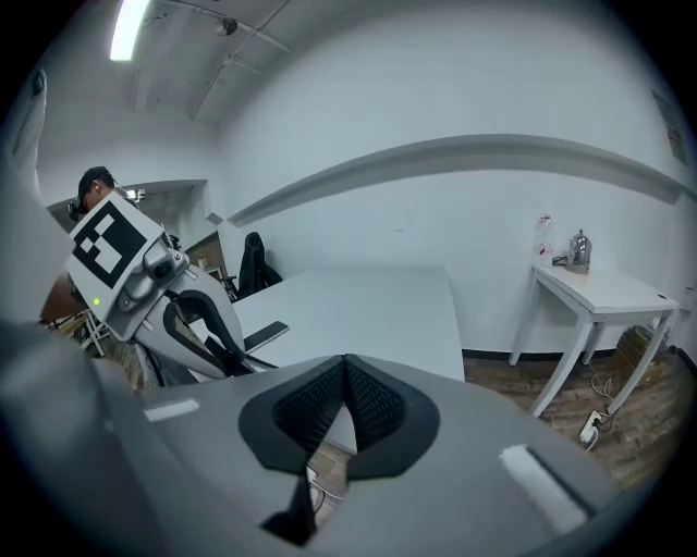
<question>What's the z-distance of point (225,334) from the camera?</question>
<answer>14.3 centimetres.</answer>
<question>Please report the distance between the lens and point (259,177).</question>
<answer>124.8 centimetres.</answer>
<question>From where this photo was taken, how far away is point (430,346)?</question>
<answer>31.4 centimetres.</answer>
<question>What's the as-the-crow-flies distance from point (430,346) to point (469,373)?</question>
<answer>102.5 centimetres.</answer>
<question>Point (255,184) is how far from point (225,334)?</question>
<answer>165.5 centimetres.</answer>
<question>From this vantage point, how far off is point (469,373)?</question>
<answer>89.1 centimetres.</answer>
